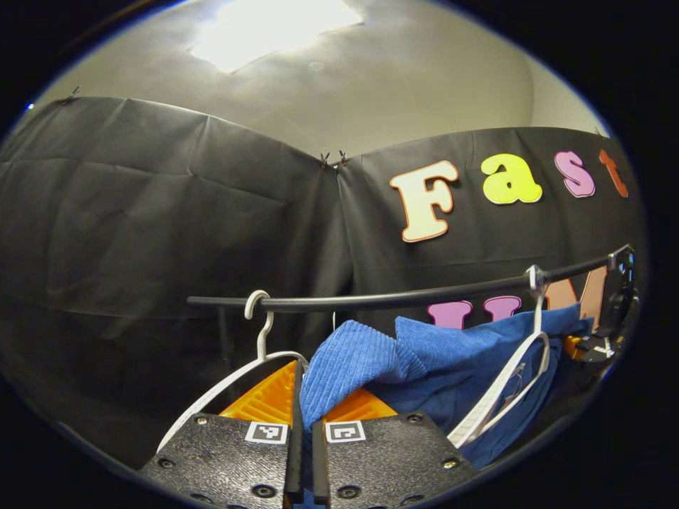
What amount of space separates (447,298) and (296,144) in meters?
1.134

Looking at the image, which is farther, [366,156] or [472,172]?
[366,156]

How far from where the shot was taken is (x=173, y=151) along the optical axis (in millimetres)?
428

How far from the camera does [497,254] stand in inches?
23.18

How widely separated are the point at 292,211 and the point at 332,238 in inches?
8.75

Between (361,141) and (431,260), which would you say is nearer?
(431,260)

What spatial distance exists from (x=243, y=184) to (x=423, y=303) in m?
0.611

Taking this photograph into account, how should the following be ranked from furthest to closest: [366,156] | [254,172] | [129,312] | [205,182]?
1. [366,156]
2. [254,172]
3. [205,182]
4. [129,312]

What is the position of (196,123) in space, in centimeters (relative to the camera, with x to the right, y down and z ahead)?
(-43.6, -48.9, 49.9)

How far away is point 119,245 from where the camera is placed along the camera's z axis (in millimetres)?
283

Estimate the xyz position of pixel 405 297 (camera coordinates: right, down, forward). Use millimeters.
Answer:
(63, 46, 203)

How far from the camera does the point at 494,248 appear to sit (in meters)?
0.598

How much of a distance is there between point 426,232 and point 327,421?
2.519ft

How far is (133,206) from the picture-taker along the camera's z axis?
323 millimetres

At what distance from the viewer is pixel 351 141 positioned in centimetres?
111.5

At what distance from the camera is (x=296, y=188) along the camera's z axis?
0.804m

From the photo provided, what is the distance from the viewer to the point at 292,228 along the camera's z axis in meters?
0.733
